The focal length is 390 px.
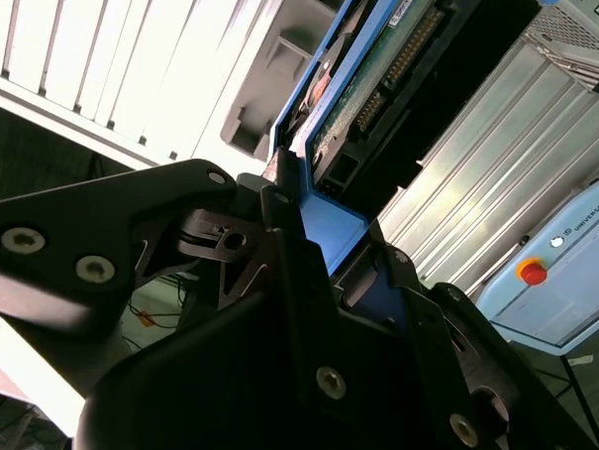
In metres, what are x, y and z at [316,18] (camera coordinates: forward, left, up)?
(0.395, -0.017, 0.210)

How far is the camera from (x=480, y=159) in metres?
0.488

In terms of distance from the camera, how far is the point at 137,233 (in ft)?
0.279

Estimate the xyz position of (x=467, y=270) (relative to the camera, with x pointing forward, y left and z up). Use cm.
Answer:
(58.5, -24.9, -6.7)

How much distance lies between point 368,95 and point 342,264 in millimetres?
60

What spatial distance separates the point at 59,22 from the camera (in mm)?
397

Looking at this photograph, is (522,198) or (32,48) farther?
(522,198)

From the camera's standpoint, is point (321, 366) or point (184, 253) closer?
point (321, 366)

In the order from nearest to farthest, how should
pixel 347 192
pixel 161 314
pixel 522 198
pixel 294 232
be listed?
1. pixel 294 232
2. pixel 347 192
3. pixel 522 198
4. pixel 161 314

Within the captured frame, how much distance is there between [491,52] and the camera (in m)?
0.109

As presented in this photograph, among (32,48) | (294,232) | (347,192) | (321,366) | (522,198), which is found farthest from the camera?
(522,198)

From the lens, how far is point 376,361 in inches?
3.28

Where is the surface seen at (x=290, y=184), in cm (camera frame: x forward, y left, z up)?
(13.5, 0.3, 1.4)

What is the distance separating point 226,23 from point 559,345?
0.682 meters

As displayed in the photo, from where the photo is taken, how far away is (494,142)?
0.476 m

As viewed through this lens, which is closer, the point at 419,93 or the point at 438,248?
the point at 419,93

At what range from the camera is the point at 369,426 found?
0.069 metres

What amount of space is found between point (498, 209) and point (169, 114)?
43.9cm

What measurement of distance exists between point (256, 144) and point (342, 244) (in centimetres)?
32.9

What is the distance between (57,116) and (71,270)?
0.473m

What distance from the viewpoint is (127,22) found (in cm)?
39.9

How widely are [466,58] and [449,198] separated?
435mm

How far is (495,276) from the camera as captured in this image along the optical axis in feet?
1.793
